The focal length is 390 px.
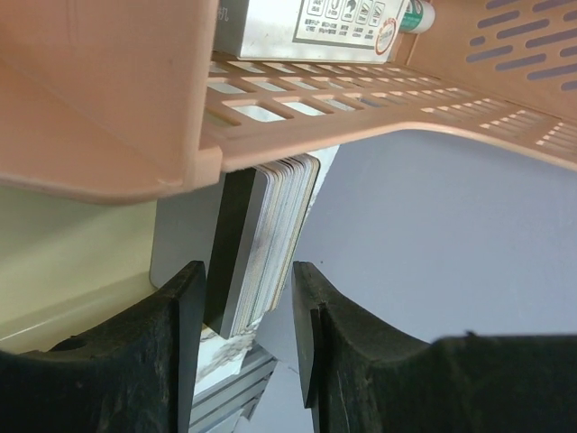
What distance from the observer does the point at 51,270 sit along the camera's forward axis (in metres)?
0.150

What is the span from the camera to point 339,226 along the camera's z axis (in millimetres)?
369

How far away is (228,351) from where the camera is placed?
33.4 cm

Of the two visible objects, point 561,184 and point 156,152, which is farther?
point 561,184

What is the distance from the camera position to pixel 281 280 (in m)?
0.189

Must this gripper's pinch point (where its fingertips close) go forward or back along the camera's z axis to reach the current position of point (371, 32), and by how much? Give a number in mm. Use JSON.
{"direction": "forward", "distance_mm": 30}

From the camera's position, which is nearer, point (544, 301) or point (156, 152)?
point (156, 152)

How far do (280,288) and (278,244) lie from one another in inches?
1.35

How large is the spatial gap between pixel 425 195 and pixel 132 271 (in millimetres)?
237

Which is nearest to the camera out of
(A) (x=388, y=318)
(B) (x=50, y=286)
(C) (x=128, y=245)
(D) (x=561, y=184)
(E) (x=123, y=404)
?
(E) (x=123, y=404)

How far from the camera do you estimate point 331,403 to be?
0.076 meters

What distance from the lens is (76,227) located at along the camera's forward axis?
0.150m

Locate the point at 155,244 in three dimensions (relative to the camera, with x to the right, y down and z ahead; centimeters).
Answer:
(-6.5, 1.4, 18.7)

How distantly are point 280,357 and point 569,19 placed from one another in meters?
0.362

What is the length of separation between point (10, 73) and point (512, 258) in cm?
31.7

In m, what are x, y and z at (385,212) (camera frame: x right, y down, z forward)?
(0.084, -0.003, 0.345)

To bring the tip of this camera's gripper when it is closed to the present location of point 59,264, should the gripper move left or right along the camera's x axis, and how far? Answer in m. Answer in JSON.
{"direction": "left", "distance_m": 0.077}

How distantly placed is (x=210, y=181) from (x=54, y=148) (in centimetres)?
2.5

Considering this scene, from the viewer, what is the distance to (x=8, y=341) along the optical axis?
14.9 centimetres

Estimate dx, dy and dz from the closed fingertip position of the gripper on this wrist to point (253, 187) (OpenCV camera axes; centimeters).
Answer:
(0.2, -3.0, -0.7)

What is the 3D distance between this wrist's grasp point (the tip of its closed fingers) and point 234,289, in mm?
20

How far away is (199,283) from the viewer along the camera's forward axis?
5.02 inches

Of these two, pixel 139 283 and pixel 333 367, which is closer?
pixel 333 367

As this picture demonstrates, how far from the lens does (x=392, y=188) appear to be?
1.110 ft

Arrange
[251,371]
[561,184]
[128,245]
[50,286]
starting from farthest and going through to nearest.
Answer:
[251,371], [561,184], [128,245], [50,286]

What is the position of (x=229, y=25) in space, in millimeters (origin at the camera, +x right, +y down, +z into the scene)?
(-19, -59, 121)
